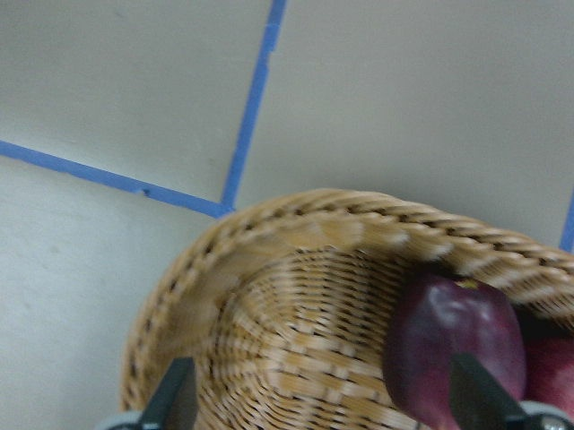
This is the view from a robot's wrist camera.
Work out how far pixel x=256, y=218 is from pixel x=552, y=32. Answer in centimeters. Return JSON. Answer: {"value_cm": 24.7}
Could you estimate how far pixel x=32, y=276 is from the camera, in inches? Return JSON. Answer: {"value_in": 11.8}
